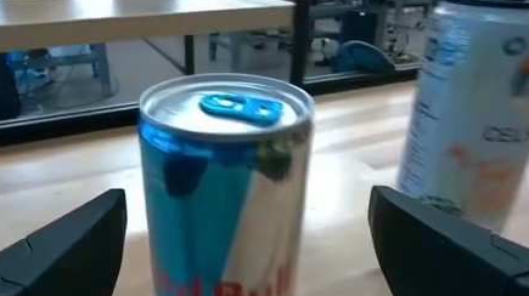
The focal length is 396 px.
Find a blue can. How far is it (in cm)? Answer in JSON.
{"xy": [224, 221], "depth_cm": 10.9}
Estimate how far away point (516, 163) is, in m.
0.187
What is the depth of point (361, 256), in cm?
25.3
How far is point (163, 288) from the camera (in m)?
0.132
